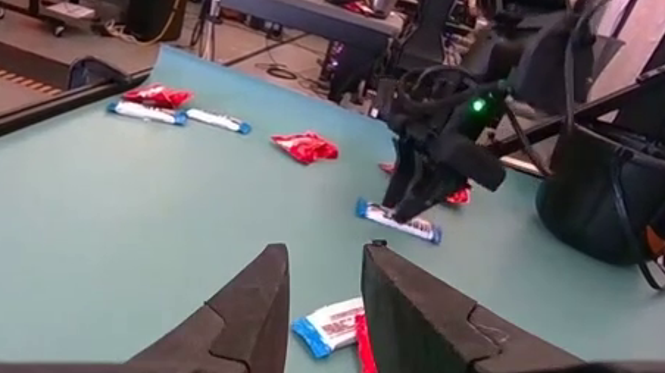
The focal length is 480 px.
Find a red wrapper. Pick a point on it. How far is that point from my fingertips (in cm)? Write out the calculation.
Where the fingertips would meet: at (327, 264), depth ≈ 11.0 cm
Red wrapper: at (156, 96), depth ≈ 64.5 cm
Ahead = object depth − fingertip depth = 64.5 − 11.0 = 53.5 cm
Right of the fingertips ≈ -18.2 cm
Down from the fingertips ≈ -13.5 cm
Total distance = √(ahead² + right² + down²) = √(53.5² + (-18.2)² + (-13.5)²) = 58.1 cm
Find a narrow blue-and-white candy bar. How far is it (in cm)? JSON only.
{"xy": [372, 212], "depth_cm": 50.9}
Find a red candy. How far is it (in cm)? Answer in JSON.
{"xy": [311, 149], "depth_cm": 61.3}
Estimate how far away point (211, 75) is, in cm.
82.3
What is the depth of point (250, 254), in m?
0.395
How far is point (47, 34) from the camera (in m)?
3.805
